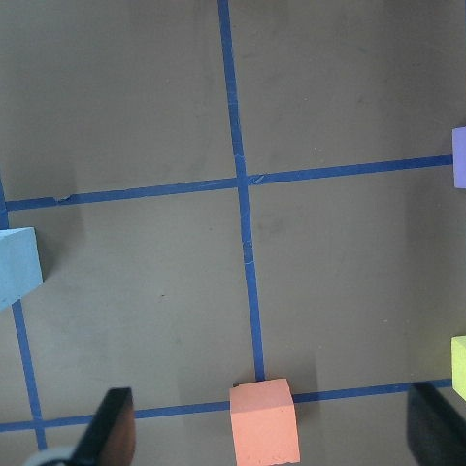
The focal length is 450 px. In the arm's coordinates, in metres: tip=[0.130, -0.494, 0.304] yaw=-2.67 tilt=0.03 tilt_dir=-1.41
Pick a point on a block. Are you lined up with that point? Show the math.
Block: pixel (263, 416)
Where the gripper would land: (243, 264)
Offset right in the image ≈ 0.015 m
Offset up in the image ≈ -0.140 m
Image right, in the arm's axes = (cos(yaw), sin(yaw)) = (cos(-2.67), sin(-2.67)) = (-0.891, -0.454)
Image up, in the arm's axes = (-sin(yaw), cos(yaw)) = (0.454, -0.891)
Move = offset right × image right + offset up × image up = 0.015 × (-0.891, -0.454) + (-0.140) × (0.454, -0.891) = (-0.077, 0.118) m
New position = tip + move = (0.130, -0.494) + (-0.077, 0.118) = (0.053, -0.376) m
Length of the move = √((-0.077)² + 0.118²) = 0.141 m
Lined up (within 0.02 m)? 0.141 ≥ 0.02, so no
